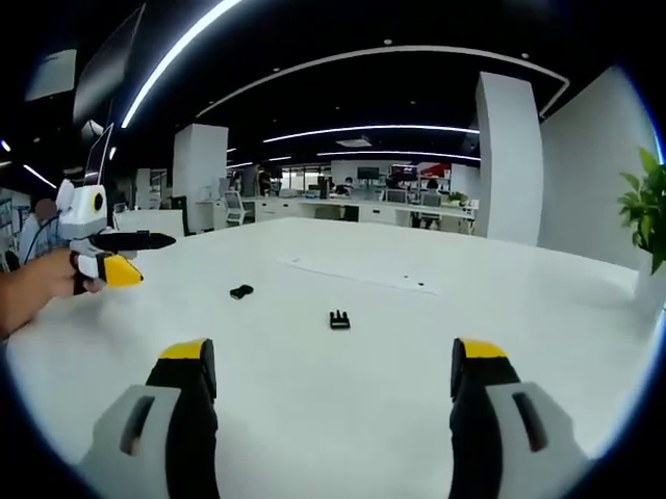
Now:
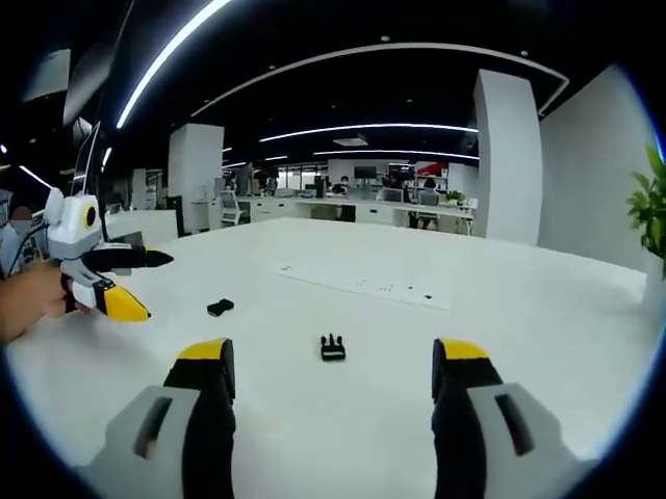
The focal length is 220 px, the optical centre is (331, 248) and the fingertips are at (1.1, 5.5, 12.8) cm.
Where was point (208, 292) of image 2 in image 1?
[224, 281]
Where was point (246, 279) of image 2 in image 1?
[257, 269]
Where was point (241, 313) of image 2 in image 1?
[258, 298]
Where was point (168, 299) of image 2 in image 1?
[181, 288]
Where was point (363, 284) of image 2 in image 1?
[367, 275]
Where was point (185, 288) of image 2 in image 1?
[199, 278]
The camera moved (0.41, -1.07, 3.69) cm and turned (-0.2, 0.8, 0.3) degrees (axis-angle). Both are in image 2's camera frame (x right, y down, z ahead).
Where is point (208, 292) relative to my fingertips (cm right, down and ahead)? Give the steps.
Match in image 1: (224, 281)
Lens distortion: too large to triangulate
Estimated depth ≈ 26.3 cm
Right of the camera ≈ -16.8 cm
Down from the camera ≈ 6.0 cm
From the fingertips = (right, down, depth) - fingertips = (-16.8, 6.0, 26.3) - (1.1, 5.5, 12.8) = (-17.9, 0.5, 13.5) cm
Between the fingers? no
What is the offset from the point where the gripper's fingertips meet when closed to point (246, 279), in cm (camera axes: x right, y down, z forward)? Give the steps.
Match in image 1: (257, 269)
Lens distortion: too large to triangulate
Estimated depth ≈ 31.4 cm
Right of the camera ≈ -12.9 cm
Down from the camera ≈ 4.6 cm
From the fingertips = (right, down, depth) - fingertips = (-12.9, 4.6, 31.4) - (1.1, 5.5, 12.8) = (-14.0, -0.9, 18.6) cm
Between the fingers? no
